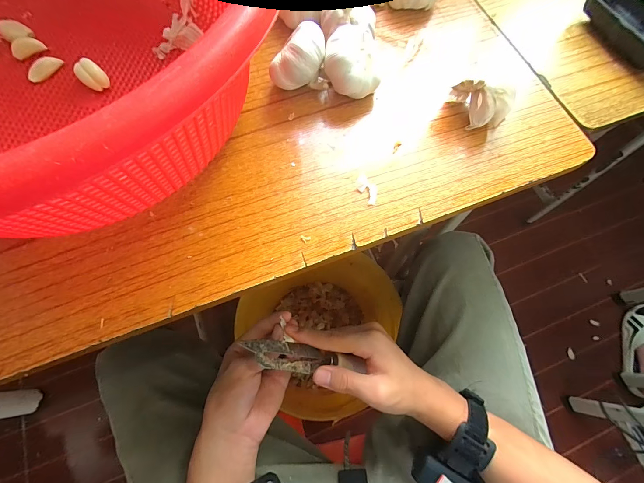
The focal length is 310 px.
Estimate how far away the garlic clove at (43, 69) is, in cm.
27.0
